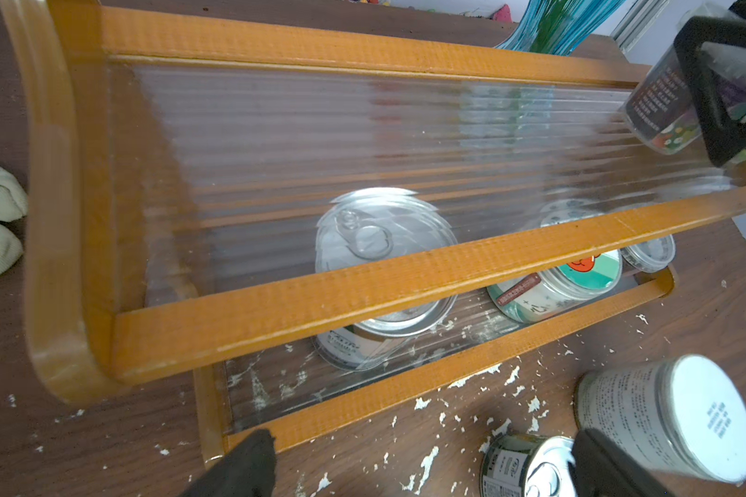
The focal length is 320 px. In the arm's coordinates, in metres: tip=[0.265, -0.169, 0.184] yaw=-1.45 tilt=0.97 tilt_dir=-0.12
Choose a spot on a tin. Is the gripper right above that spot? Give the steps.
Tin: pixel (389, 329)
Spot straight below the gripper: (346, 437)
Offset right in the image: about -0.002 m
Offset up in the image: about 0.043 m
Image right, in the arm's axes = (cos(yaw), sin(yaw)) = (cos(-1.45), sin(-1.45)) = (0.121, -0.993)
Image up, in the arm's axes = (-sin(yaw), cos(yaw)) = (0.993, 0.121)
Move = offset right * image right + offset up * image up = -0.002 * (0.121, -0.993) + 0.043 * (0.993, 0.121) = (0.042, 0.007) m
Target = tip + move = (0.265, -0.169) + (0.042, 0.007) = (0.307, -0.162) m
Distance to move = sqrt(0.042^2 + 0.007^2) = 0.043 m
Lined up (within 0.02 m)? 0.043 >= 0.02, so no
